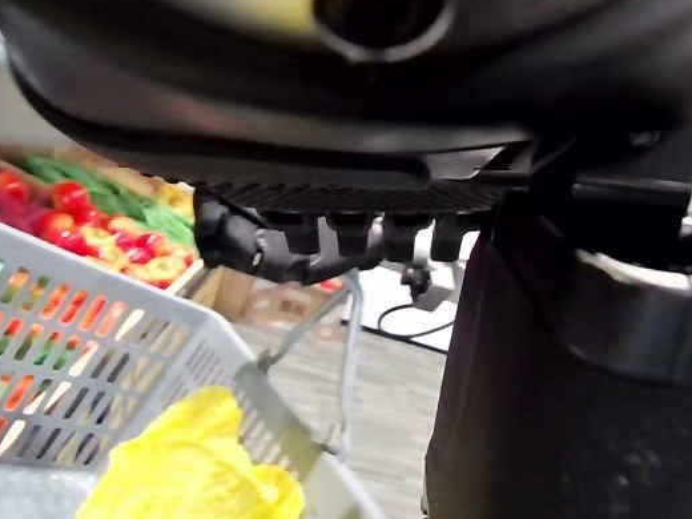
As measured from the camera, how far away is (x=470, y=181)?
0.070 meters

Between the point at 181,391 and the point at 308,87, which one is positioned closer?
the point at 308,87

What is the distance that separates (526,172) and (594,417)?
0.039m

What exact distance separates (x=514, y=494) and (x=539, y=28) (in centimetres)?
6.0

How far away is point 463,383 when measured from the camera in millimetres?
70

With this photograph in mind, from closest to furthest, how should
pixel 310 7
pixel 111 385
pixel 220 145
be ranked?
1. pixel 310 7
2. pixel 220 145
3. pixel 111 385

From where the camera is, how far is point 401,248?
0.400ft

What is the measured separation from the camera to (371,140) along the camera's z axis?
2.25 inches

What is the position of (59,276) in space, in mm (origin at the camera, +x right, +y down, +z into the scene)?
(-201, 12, 297)

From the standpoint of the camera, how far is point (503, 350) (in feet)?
0.194

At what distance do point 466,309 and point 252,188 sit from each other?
4.6 cm

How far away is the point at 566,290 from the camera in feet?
0.161

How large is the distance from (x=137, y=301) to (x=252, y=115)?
319mm

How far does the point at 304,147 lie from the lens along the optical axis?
6.1cm

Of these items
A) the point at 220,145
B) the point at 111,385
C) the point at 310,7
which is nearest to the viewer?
the point at 310,7

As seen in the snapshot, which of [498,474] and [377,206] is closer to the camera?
[498,474]

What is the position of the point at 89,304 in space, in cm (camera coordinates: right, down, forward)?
(-19.1, 3.4, 31.3)

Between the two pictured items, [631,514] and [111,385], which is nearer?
[631,514]

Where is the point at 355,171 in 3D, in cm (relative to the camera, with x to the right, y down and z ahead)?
(0.2, -1.4, 6.4)

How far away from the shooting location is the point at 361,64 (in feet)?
0.156

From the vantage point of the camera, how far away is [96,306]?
316mm

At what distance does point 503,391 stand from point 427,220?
0.173 ft
